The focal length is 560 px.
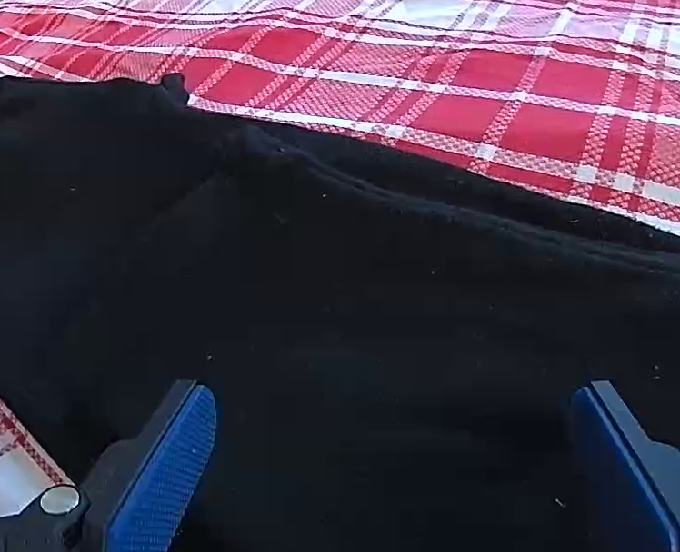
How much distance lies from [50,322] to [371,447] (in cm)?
14.4

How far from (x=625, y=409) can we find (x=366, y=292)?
8.8 centimetres

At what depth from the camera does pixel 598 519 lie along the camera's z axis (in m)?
0.109

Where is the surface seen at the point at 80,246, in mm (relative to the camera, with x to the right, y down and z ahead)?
(-113, -11, 223)

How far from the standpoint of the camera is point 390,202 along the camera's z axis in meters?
0.183

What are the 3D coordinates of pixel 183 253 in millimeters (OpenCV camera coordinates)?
(-59, -8, 203)

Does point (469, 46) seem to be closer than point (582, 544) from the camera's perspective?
No

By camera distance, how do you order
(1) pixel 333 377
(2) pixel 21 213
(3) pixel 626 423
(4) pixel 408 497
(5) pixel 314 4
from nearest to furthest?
(3) pixel 626 423 < (4) pixel 408 497 < (1) pixel 333 377 < (2) pixel 21 213 < (5) pixel 314 4

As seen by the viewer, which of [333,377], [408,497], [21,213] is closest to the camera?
[408,497]

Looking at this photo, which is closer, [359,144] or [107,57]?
[359,144]

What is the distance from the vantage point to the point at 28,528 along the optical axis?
0.068m

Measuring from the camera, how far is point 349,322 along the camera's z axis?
164 millimetres

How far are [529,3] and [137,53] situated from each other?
0.857 ft

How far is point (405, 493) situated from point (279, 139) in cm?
14.8

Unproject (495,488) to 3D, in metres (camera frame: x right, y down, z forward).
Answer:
(0.036, 0.051, 0.122)

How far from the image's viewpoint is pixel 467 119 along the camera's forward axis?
22.0 centimetres

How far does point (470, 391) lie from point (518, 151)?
0.338 feet

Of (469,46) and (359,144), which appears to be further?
(469,46)

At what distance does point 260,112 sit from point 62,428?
0.171m

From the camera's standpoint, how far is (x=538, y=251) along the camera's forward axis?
15.7 cm

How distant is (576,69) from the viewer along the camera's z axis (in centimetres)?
22.7

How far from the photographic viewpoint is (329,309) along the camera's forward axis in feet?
0.556

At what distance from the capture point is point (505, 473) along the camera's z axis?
0.123 m
